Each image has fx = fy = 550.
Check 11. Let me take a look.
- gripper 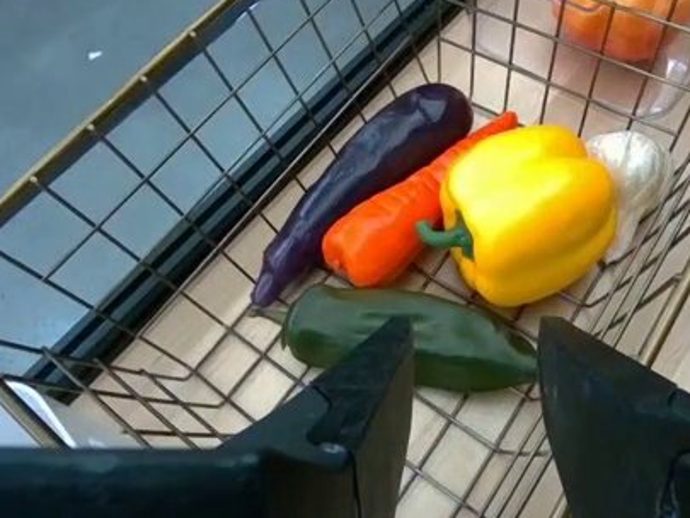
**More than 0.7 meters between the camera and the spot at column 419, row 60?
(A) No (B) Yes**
A

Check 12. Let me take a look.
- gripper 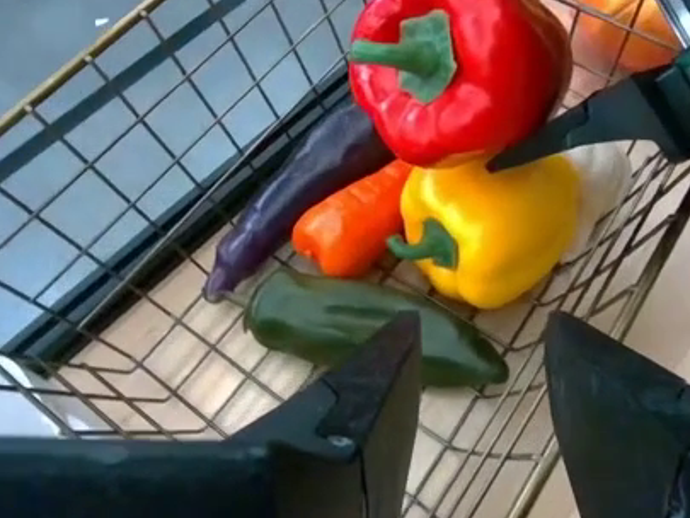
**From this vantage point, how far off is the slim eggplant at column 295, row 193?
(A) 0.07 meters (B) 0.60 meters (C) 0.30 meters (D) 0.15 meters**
C

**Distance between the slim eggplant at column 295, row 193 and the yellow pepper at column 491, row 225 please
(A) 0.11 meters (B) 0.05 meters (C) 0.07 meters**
A

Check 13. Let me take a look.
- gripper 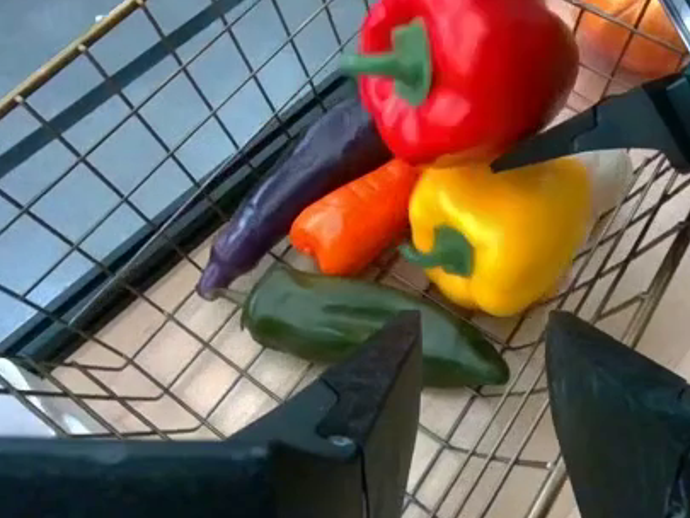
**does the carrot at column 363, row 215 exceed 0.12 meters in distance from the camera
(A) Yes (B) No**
A

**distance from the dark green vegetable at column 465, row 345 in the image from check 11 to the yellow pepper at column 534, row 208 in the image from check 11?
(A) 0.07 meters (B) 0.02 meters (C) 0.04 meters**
A

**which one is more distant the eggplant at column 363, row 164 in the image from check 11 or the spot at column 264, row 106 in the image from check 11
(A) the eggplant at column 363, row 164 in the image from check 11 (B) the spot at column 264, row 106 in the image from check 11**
B

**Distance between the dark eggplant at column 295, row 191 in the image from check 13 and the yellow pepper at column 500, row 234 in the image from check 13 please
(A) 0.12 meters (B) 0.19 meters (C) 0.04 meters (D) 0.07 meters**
A

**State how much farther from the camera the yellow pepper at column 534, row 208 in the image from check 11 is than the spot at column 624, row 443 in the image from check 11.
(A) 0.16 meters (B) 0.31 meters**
A

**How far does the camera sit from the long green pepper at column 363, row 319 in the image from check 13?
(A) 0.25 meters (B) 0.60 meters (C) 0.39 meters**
A

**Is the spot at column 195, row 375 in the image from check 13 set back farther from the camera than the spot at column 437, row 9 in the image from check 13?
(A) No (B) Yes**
B

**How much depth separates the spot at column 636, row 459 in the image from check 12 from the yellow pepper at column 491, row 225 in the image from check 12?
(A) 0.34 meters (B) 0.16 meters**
B

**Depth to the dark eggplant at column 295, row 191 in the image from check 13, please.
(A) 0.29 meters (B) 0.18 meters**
A

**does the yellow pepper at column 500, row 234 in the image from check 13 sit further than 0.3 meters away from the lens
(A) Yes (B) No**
B

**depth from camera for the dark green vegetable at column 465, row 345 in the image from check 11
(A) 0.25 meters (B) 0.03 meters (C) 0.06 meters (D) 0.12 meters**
A

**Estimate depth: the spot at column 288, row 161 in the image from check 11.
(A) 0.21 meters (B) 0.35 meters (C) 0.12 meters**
B

